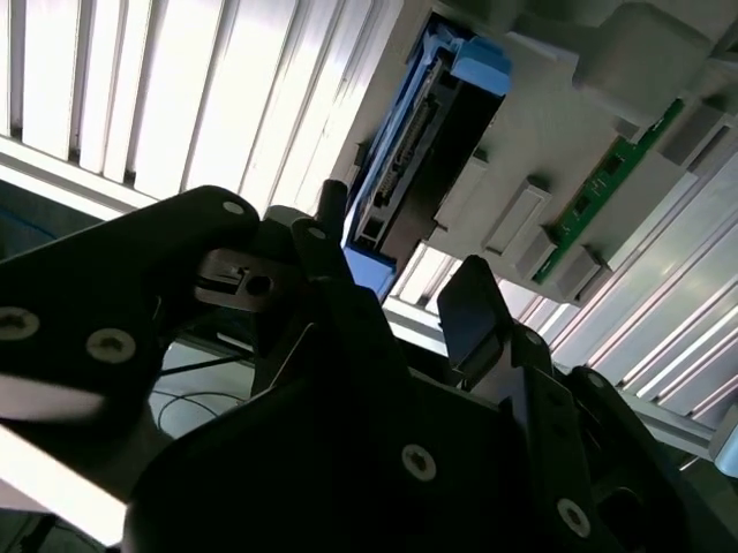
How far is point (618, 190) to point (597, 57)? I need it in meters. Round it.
Close to 0.18 meters.
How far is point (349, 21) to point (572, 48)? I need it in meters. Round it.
Close to 0.15 meters.
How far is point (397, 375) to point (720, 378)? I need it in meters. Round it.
Close to 0.44 meters.
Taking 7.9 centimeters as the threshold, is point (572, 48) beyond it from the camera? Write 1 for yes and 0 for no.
1
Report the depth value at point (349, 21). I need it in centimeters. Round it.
I'd say 26 centimeters.
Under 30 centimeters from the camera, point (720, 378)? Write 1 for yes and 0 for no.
0
